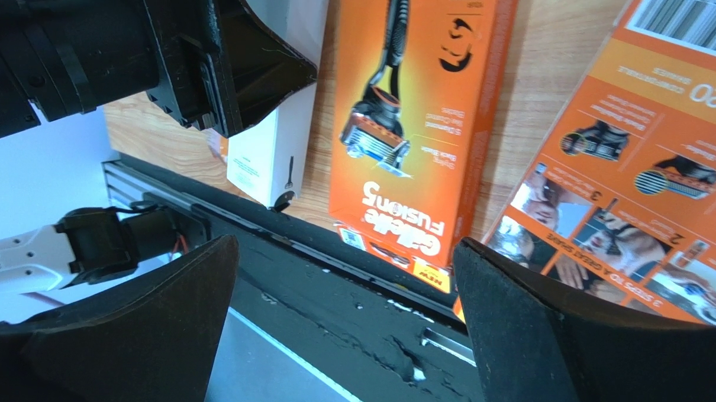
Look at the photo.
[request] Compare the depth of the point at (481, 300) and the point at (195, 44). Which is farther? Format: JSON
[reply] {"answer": "point at (195, 44)"}
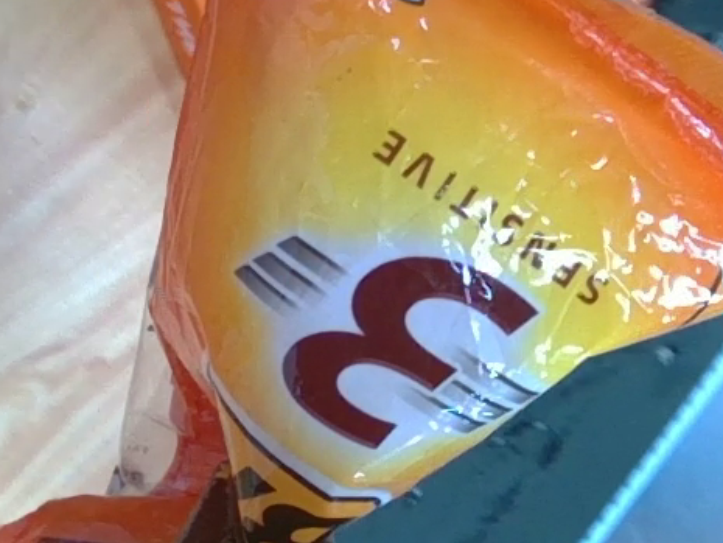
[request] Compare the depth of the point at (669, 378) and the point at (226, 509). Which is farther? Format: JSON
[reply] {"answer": "point at (669, 378)"}
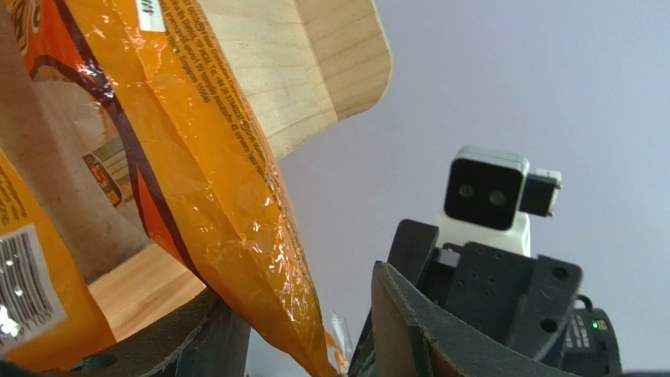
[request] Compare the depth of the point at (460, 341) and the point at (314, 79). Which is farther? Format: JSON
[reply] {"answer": "point at (314, 79)"}
